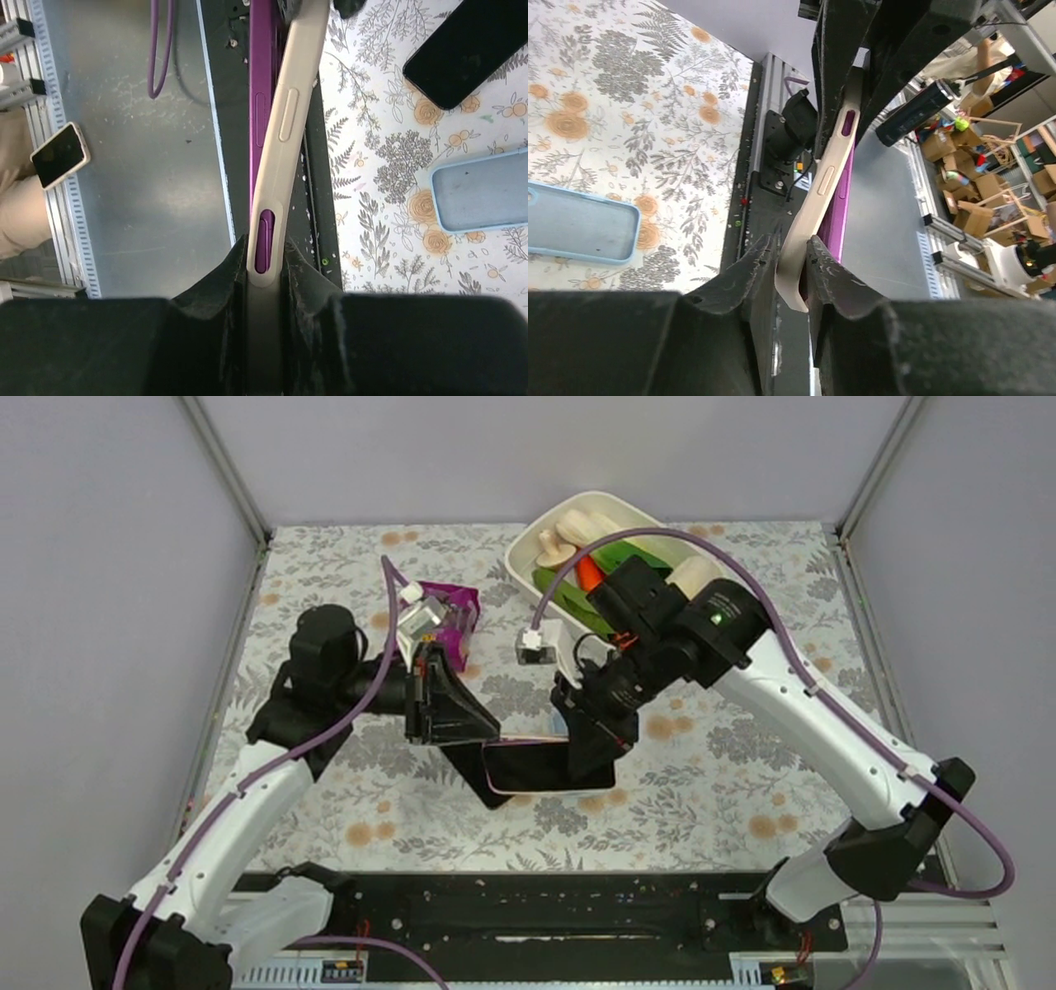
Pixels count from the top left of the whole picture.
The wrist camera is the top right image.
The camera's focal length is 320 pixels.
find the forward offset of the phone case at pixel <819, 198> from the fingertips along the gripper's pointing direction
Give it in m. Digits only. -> 0.021
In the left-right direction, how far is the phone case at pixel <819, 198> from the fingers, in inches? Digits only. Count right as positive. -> +0.6
